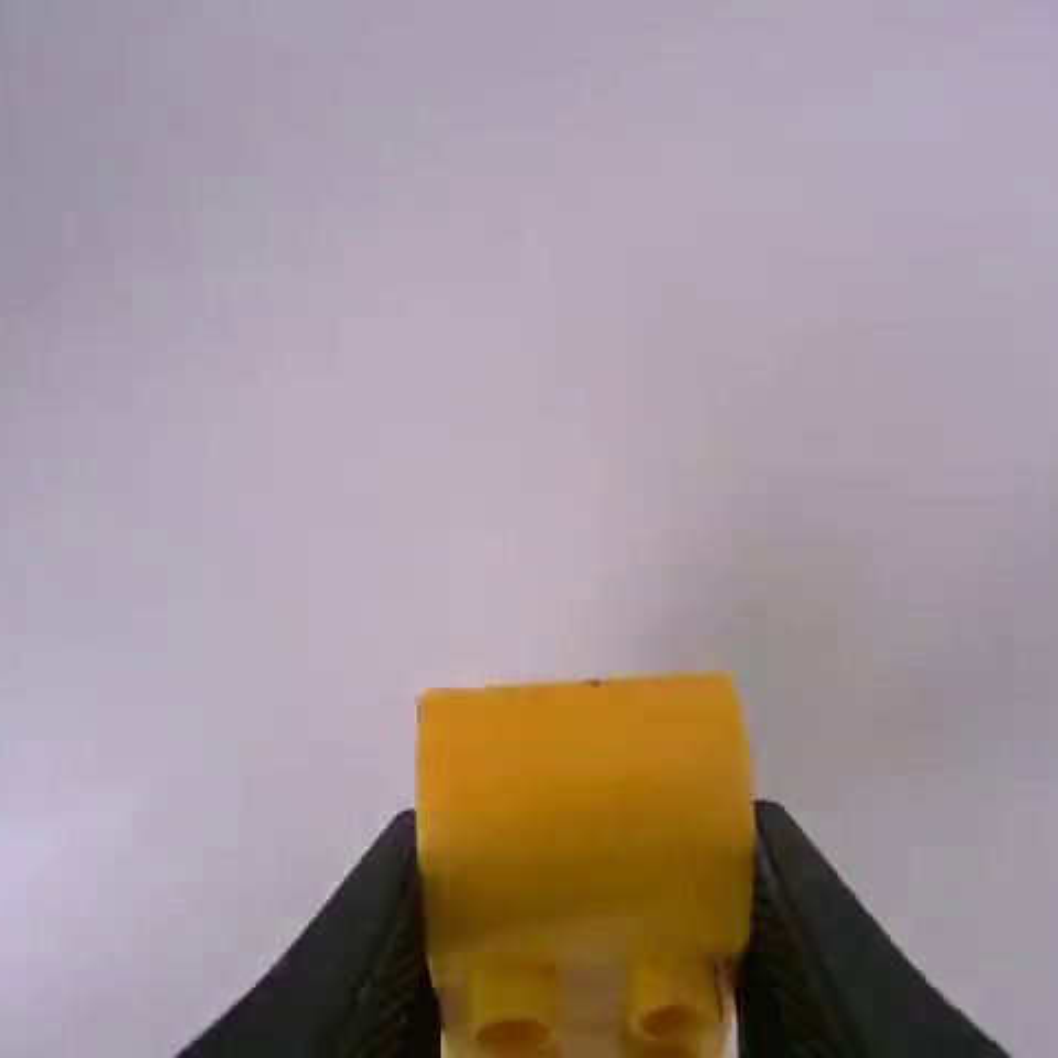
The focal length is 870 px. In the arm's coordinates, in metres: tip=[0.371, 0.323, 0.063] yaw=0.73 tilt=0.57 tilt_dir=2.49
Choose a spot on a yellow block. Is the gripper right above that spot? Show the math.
Yellow block: pixel (587, 816)
Spot straight below the gripper: (599, 856)
Error right in the image: about 0.001 m
Error up in the image: about 0.007 m
Image right, in the arm's axes = (cos(yaw), sin(yaw)) = (cos(0.73), sin(0.73)) = (0.745, 0.667)
Image up, in the arm's axes = (-sin(yaw), cos(yaw)) = (-0.667, 0.745)
Move = error right * image right + error up * image up = 0.001 * (0.745, 0.667) + 0.007 * (-0.667, 0.745) = (-0.004, 0.006) m
Target = tip + move = (0.371, 0.323) + (-0.004, 0.006) = (0.367, 0.329) m
Distance to move = sqrt((-0.004)^2 + 0.006^2) = 0.007 m
Lined up (within 0.02 m)? 0.007 < 0.02, so yes
